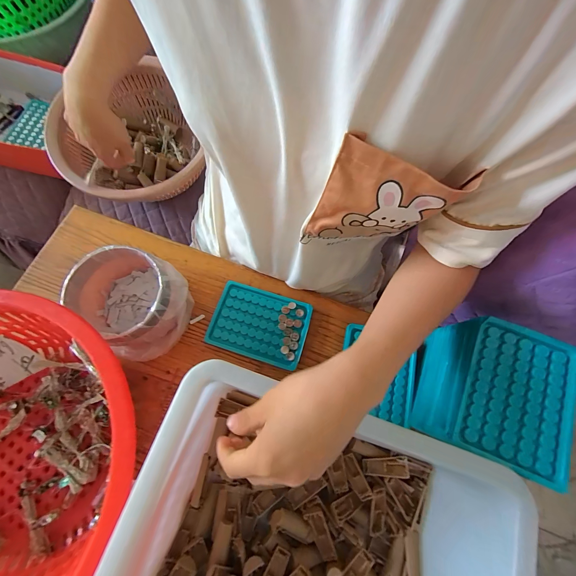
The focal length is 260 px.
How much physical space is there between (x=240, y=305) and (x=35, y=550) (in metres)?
0.341

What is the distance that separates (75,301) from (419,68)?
39.8 centimetres

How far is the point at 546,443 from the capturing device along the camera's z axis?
240 mm

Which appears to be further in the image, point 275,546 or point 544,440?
point 275,546

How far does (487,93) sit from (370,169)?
0.236 feet

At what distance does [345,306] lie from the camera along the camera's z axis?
38.8 cm

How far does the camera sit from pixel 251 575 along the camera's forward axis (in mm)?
262

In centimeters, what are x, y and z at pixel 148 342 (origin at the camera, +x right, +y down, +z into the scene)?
(-18.2, 7.1, 34.2)

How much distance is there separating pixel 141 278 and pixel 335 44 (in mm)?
351

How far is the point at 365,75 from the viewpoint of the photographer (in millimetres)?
149

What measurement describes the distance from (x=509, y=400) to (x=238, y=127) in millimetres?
346

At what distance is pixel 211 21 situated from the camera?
0.529ft

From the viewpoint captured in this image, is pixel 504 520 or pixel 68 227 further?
pixel 68 227

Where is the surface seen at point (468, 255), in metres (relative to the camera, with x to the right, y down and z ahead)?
(0.165, -0.030, 0.239)

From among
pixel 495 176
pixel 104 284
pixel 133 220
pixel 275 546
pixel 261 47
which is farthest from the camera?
pixel 133 220

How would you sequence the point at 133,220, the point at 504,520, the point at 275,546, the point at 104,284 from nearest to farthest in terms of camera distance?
the point at 504,520 < the point at 275,546 < the point at 104,284 < the point at 133,220

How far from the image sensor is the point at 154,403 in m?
0.346

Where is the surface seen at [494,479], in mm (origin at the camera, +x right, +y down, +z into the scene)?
(192, 178, 243)

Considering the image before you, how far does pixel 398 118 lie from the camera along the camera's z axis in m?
0.161

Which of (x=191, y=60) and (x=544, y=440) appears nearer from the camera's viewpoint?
(x=191, y=60)

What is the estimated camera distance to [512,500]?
0.222 meters

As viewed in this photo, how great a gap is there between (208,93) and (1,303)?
299mm

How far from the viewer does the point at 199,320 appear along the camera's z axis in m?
0.383
